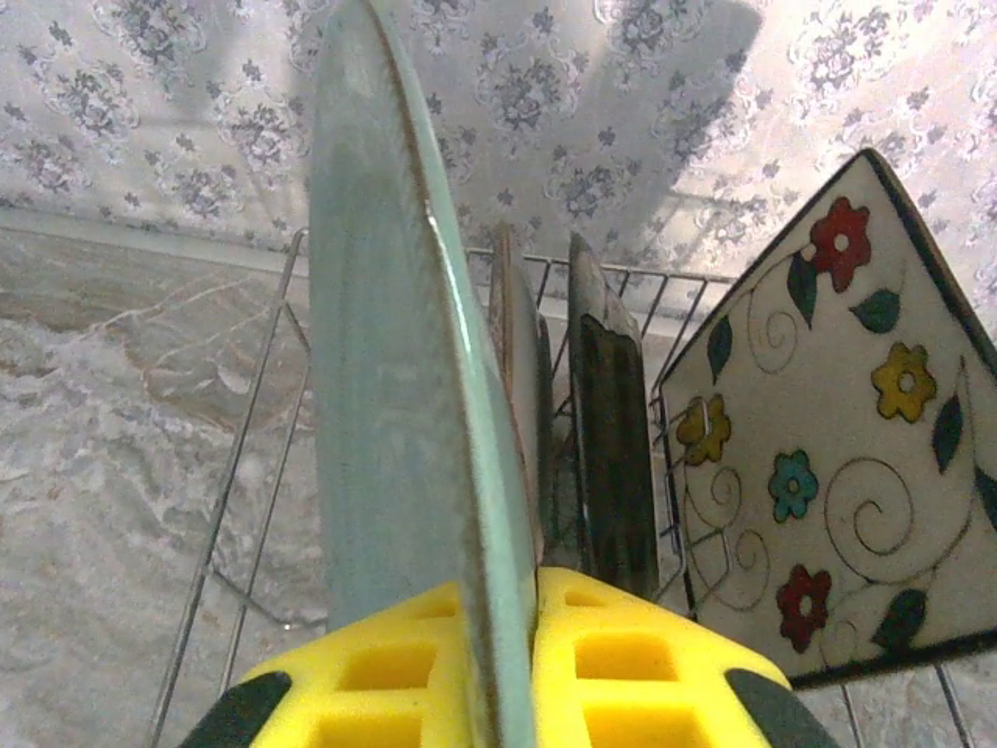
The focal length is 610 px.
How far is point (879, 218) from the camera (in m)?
0.270
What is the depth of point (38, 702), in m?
0.306
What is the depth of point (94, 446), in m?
0.382
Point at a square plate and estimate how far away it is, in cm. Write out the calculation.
Location: (841, 468)
Edge pixels: (798, 214), (875, 669)
Span in the image = sqrt((875 - 798)^2 + (669 - 214)^2) = 461 px
Actual span ≈ 21.7 cm
Distance = focal length * actual span / span in the image = 610 * 21.7 / 461 = 28.7 cm
